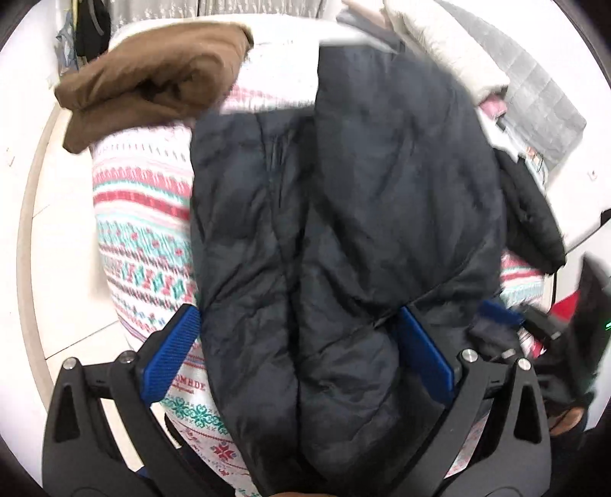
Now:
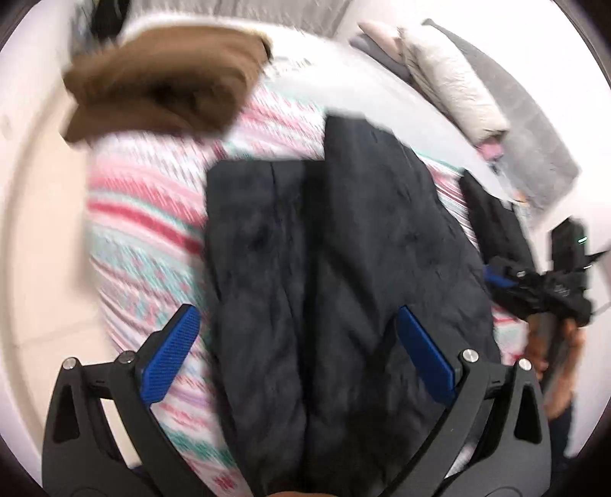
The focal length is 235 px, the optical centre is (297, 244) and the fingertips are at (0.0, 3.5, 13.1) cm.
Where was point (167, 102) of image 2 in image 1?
[153, 96]
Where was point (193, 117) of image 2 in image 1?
[179, 105]
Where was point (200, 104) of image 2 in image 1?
[184, 92]
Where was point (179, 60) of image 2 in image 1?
[155, 56]
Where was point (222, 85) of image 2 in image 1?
[198, 68]
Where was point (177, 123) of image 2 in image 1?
[166, 114]
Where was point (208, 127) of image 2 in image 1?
[196, 113]
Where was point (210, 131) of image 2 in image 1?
[199, 116]
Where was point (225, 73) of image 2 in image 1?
[200, 58]
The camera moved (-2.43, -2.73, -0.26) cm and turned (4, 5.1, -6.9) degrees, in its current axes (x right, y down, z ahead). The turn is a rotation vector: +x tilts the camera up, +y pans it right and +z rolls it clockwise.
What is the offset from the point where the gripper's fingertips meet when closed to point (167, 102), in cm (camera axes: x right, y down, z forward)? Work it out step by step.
In image 1: (153, 96)
Lens distortion: too large to triangulate
Depth ≈ 20.8 cm
Right of the camera ≈ -15.4 cm
Down from the camera ≈ -16.8 cm
From the fingertips = (right, down, depth) - fingertips = (-15.4, -16.8, 20.8) - (0.0, 3.5, 13.1) = (-15.4, -20.3, 7.7) cm
Between the fingers? no
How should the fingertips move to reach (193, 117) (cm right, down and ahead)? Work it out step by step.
In image 1: (179, 105)
Lens distortion: too large to triangulate
Depth ≈ 23.0 cm
Right of the camera ≈ -12.5 cm
Down from the camera ≈ -15.1 cm
From the fingertips = (right, down, depth) - fingertips = (-12.5, -15.1, 23.0) - (0.0, 3.5, 13.1) = (-12.5, -18.6, 9.9) cm
Between the fingers? no
